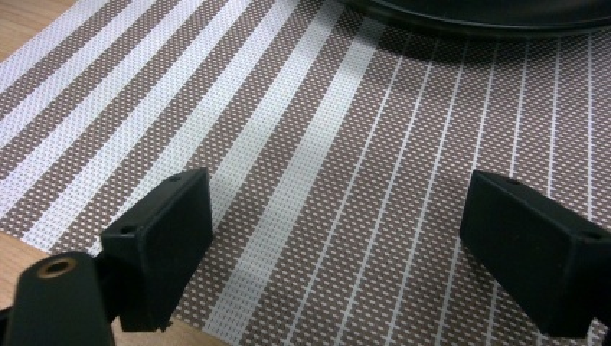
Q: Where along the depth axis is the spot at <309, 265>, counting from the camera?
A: 3.8 inches
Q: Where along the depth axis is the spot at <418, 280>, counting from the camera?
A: 3.7 inches
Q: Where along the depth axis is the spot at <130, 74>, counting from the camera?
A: 5.3 inches
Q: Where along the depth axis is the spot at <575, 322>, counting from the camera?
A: 2.4 inches
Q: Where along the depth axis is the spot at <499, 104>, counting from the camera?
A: 4.9 inches
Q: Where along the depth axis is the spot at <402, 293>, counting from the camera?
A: 3.6 inches
